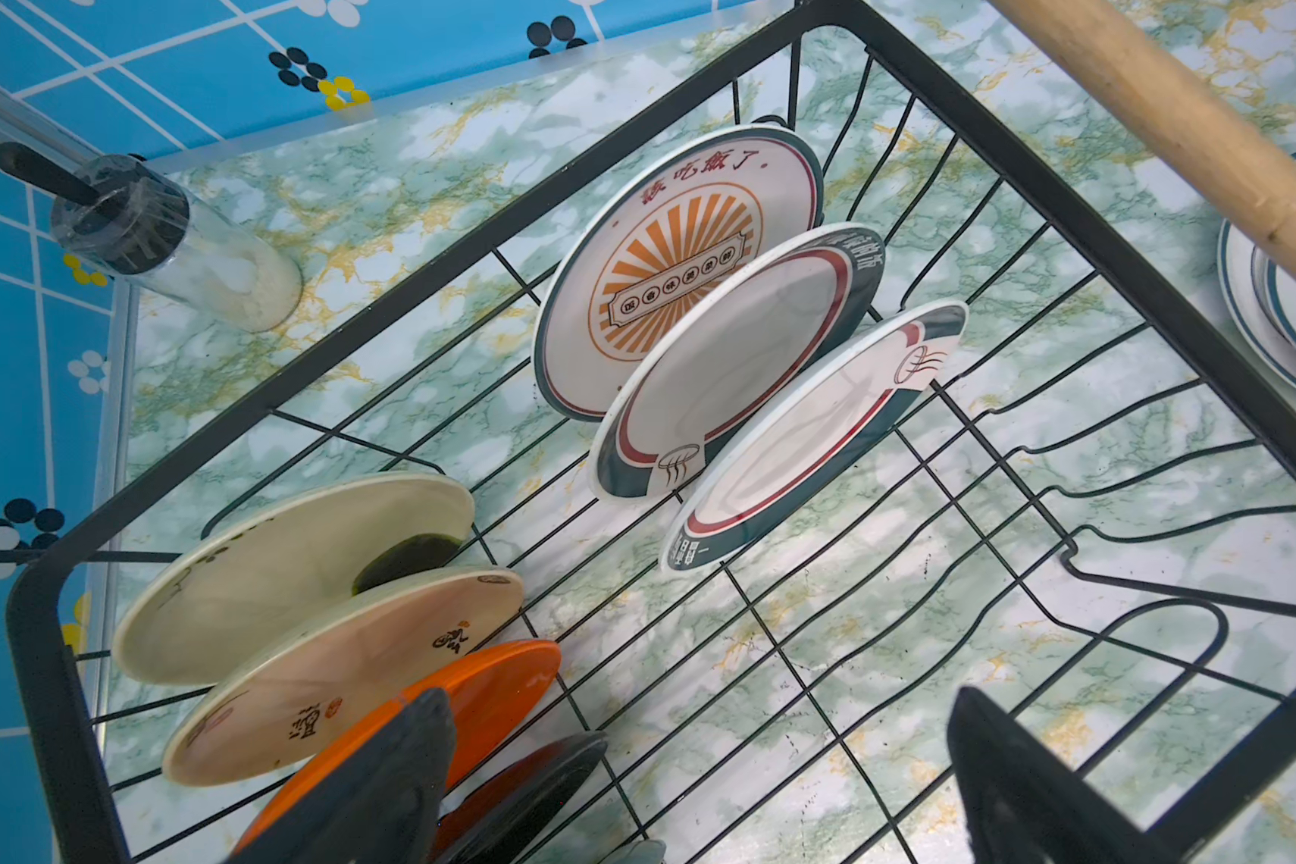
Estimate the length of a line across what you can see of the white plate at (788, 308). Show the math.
Physical size: about 16.1 cm
Edge pixels: (591, 484), (873, 230)
Apparent size = sqrt((873 - 591)^2 + (484 - 230)^2) = 380 px
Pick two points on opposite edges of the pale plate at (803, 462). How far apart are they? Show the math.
Physical size: about 16.2 cm
Edge pixels: (660, 556), (963, 305)
Apparent size = sqrt((963 - 660)^2 + (556 - 305)^2) = 393 px
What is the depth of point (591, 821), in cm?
30.3
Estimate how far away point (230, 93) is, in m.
0.43
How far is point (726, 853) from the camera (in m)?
0.29
